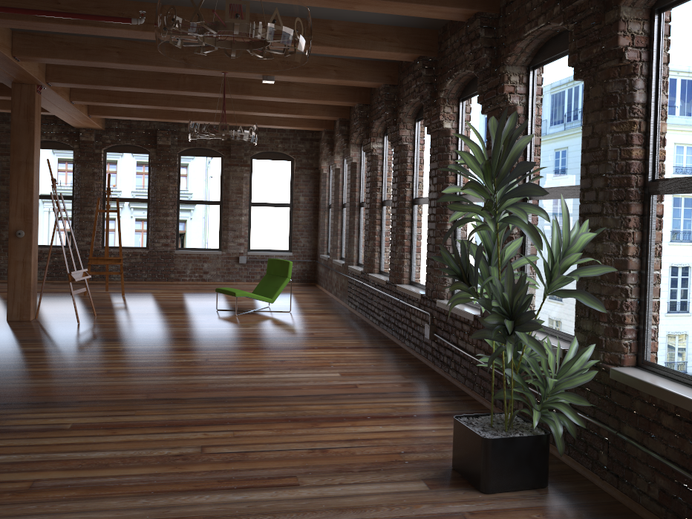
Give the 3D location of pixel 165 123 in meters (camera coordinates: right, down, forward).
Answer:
(-3.69, -2.79, 13.43)

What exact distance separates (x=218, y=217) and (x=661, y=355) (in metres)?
11.4

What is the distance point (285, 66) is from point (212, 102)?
702 centimetres

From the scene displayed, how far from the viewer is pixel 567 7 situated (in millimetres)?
3843

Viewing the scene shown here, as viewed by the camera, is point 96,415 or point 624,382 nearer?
point 624,382

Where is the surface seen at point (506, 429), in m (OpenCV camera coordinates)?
(0.92, 0.97, 3.80)

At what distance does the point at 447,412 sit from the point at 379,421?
606 millimetres

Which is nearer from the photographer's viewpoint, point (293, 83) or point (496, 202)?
point (496, 202)

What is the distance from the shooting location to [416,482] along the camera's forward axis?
3766 mm

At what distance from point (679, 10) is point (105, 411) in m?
4.55

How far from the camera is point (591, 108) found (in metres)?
3.88

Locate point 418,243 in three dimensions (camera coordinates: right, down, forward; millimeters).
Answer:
(855, -185, 7752)

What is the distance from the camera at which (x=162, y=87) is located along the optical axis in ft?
28.9

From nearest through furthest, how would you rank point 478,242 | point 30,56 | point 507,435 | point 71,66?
point 507,435 < point 478,242 < point 30,56 < point 71,66

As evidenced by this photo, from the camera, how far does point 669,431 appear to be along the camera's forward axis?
10.6 feet

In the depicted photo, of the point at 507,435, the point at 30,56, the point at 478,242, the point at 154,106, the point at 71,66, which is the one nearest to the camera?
the point at 507,435

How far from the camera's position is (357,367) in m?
6.58

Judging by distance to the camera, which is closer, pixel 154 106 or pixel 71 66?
pixel 71 66

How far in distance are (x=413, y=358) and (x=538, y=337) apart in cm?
296

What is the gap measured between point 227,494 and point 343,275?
310 inches

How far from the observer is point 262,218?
14156mm

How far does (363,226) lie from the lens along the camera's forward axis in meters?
10.6

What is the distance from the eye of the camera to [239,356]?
6906 millimetres
